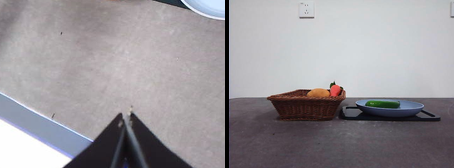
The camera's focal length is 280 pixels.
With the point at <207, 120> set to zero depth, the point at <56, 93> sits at 11.4 cm.
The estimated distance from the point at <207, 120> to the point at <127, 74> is 14.6 cm.
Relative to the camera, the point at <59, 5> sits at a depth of 56.5 cm.
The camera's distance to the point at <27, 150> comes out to 52.5 cm.
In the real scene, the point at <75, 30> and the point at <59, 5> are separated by 7.2 cm, point to point.
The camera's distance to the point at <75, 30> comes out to 53.6 cm.
